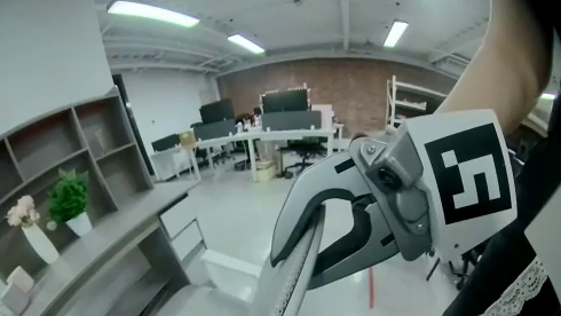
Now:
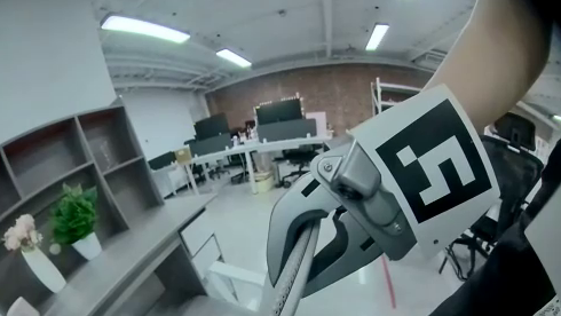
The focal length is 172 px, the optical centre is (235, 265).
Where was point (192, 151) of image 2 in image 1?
[196, 135]
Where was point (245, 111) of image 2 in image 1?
[255, 98]
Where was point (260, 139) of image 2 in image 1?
[264, 127]
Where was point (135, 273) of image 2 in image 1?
[114, 249]
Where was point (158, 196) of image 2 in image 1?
[148, 180]
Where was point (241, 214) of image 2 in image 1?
[237, 201]
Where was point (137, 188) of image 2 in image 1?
[129, 172]
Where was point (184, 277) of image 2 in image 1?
[166, 258]
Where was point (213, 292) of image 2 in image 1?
[192, 273]
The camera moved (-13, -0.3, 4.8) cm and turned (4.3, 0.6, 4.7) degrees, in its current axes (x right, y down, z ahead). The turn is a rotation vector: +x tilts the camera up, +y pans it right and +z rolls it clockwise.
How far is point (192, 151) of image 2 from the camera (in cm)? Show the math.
Same point in image 1: (196, 135)
Lens distortion: too large to triangulate
Estimated depth ≈ 261.1 cm
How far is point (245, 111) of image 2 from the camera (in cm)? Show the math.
Same point in image 1: (255, 98)
Lens distortion: too large to triangulate
Estimated depth ≈ 386.2 cm
